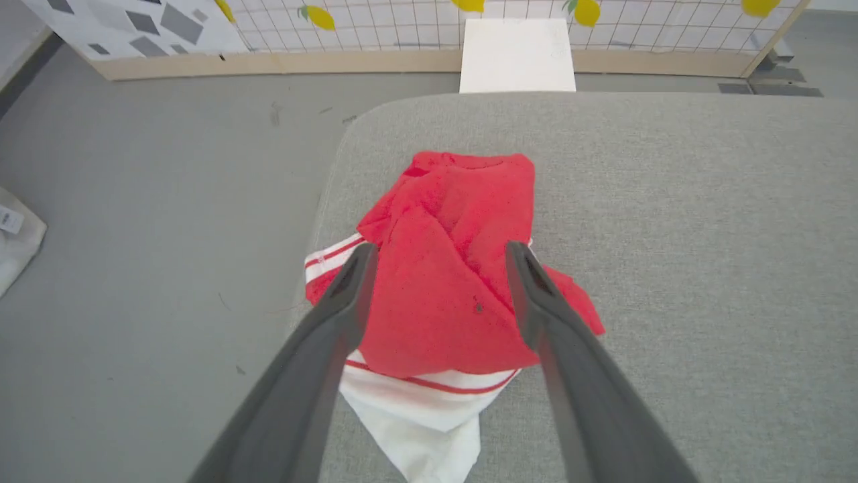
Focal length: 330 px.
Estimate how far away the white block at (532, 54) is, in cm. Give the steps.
Actual span ≈ 21.3 cm
Edge pixels: (462, 56), (571, 54)
Span in pixels = √((571 − 462)² + (56 − 54)²) = 109 px
Depth = focal length × actual span / span in pixels = 330 × 21.3 / 109 = 64.5 cm
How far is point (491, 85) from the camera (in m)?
0.62
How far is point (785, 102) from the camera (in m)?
0.29
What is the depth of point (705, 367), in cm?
19.6
